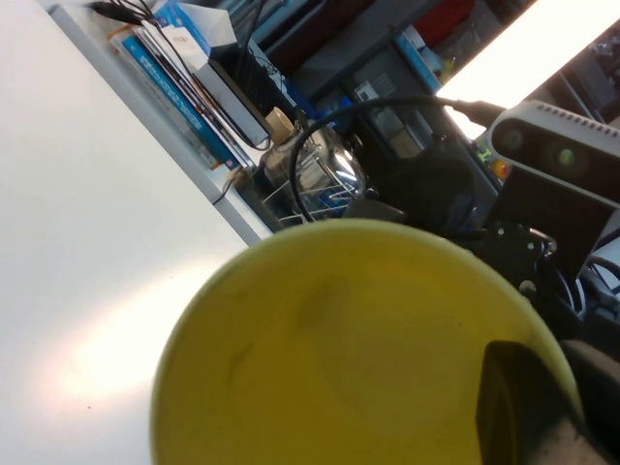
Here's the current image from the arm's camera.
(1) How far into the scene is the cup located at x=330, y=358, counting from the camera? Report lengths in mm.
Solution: 164
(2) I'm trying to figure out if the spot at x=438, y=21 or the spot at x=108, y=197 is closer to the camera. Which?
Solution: spot at x=108, y=197
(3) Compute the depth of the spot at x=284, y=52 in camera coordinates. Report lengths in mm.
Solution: 2371
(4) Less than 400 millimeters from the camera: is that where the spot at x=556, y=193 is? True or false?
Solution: True
